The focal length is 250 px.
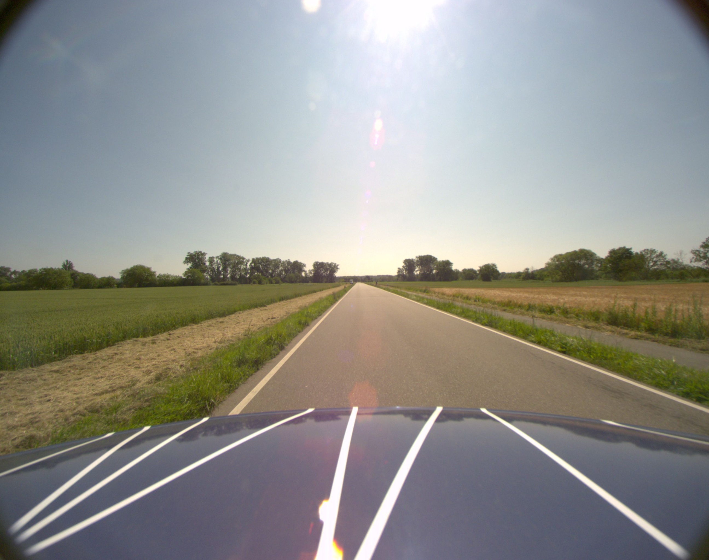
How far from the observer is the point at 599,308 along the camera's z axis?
1181cm

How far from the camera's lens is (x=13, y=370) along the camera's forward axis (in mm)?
6174

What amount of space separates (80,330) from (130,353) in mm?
2935

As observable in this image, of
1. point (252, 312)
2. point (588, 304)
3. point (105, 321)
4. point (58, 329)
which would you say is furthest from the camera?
point (252, 312)

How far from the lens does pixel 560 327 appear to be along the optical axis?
9853 millimetres

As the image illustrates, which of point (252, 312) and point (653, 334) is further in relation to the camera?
point (252, 312)

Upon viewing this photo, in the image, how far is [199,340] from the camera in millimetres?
9333

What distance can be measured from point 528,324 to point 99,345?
1564cm

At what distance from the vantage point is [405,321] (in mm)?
10033

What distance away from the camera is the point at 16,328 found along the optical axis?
1060 centimetres

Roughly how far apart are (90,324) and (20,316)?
951cm

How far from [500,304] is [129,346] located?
19.3 m

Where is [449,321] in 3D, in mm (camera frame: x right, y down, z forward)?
(3829, 1591, 10228)

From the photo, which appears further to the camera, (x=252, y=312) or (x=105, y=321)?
(x=252, y=312)

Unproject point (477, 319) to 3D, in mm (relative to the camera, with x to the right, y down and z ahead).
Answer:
(4682, 1418, 9572)

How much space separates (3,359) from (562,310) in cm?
1886

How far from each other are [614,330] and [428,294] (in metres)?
21.3

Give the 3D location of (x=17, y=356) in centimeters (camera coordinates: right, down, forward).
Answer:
(-843, 185, 620)

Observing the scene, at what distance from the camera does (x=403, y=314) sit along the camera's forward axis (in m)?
12.0

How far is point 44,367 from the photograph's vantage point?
6664mm

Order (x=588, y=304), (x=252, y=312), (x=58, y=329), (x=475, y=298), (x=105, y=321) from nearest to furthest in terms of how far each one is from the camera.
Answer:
(x=58, y=329)
(x=105, y=321)
(x=588, y=304)
(x=252, y=312)
(x=475, y=298)

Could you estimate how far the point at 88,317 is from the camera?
14.2 meters

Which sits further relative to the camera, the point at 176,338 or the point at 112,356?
the point at 176,338
